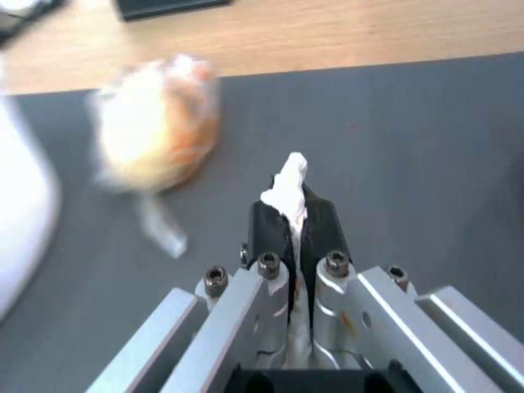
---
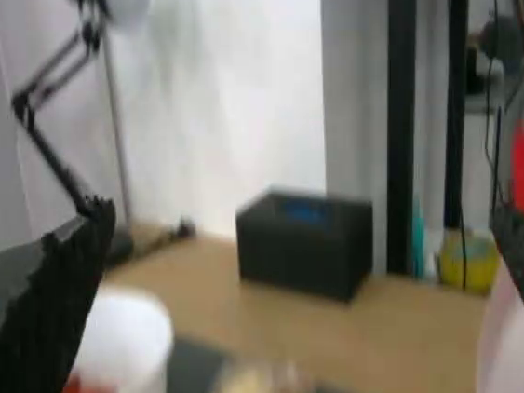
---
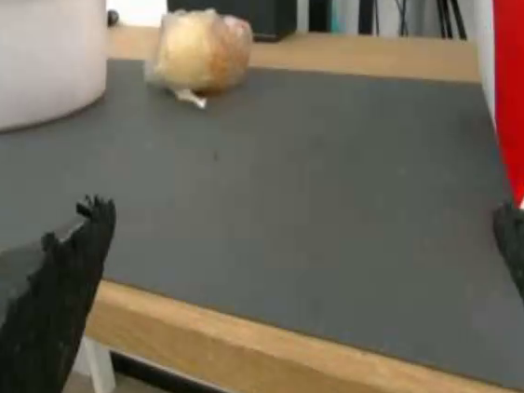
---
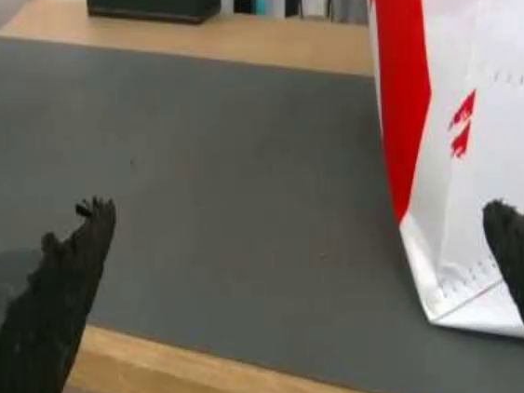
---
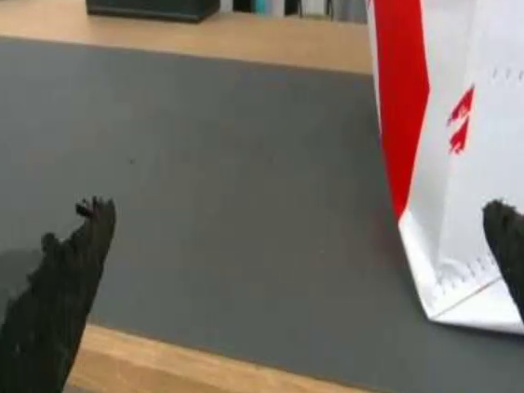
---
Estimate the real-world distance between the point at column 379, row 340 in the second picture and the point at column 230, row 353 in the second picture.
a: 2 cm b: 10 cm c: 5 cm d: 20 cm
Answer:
d
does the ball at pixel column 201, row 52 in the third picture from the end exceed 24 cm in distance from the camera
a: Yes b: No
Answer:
a
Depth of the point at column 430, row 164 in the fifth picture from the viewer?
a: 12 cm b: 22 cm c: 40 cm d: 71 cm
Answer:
b
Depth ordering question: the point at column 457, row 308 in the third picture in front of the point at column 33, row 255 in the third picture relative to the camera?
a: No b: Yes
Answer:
a
